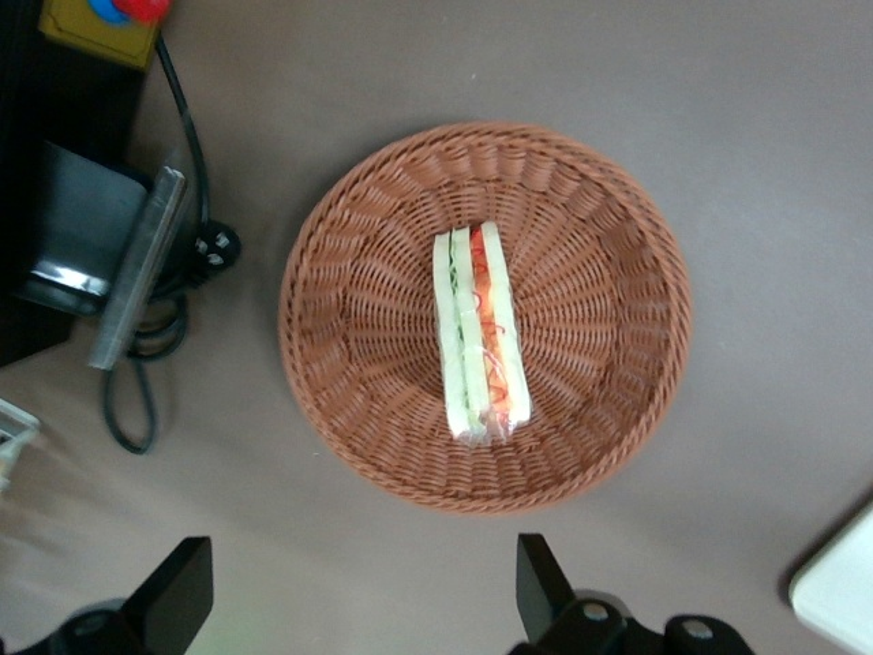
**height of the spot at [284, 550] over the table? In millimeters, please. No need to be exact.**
about 0 mm

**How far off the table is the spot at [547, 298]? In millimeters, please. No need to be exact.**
about 20 mm

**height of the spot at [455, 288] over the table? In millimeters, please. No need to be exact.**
about 65 mm

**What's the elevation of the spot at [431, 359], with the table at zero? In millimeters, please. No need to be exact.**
about 17 mm

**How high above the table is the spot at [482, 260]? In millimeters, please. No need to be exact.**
about 56 mm

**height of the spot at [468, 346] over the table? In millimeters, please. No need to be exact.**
about 98 mm

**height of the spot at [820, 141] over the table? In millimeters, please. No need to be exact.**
about 0 mm

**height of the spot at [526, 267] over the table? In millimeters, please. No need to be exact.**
about 19 mm

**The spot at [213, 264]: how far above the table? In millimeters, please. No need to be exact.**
about 21 mm

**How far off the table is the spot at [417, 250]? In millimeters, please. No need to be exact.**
about 15 mm

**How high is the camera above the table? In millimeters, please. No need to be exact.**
about 414 mm

